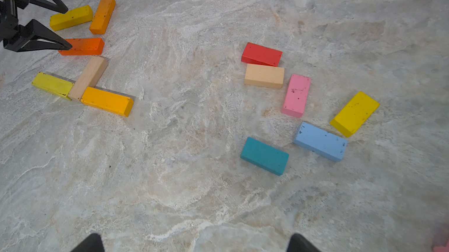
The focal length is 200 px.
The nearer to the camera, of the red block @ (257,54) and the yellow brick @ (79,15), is the red block.
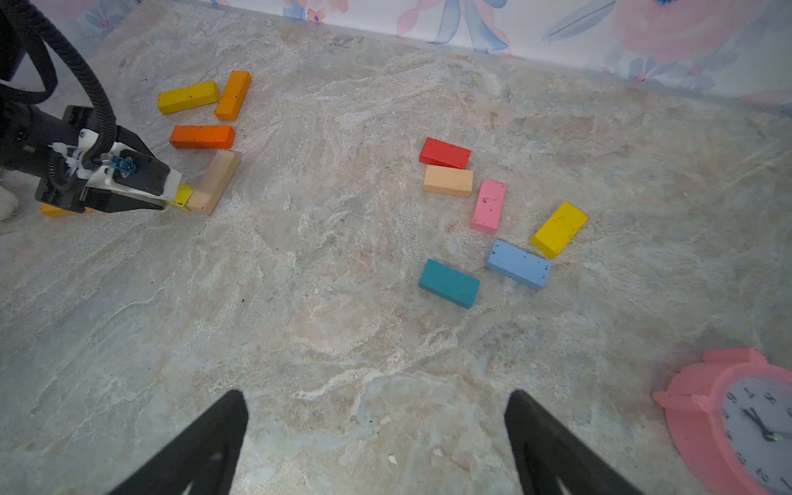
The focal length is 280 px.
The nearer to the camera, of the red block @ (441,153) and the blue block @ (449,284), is the blue block.
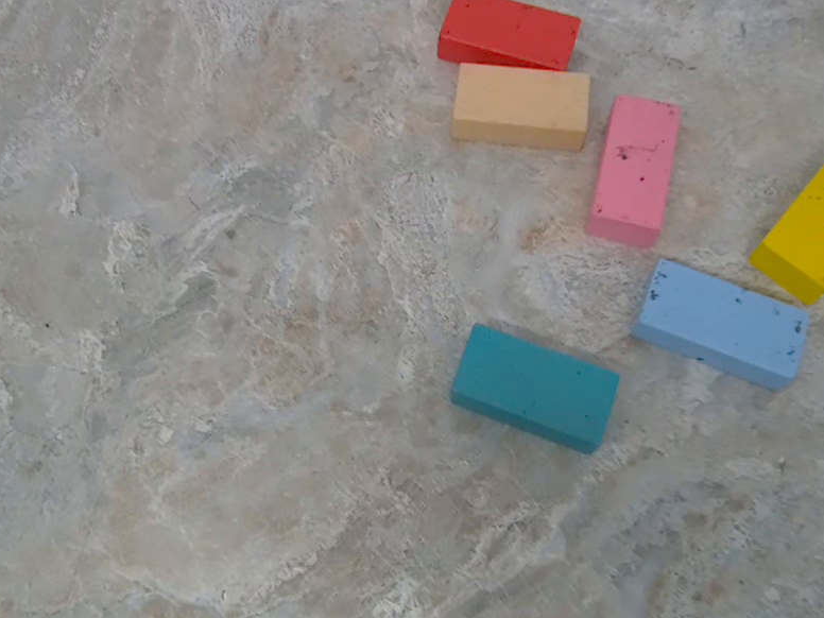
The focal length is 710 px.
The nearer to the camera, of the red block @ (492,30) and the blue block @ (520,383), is the blue block.
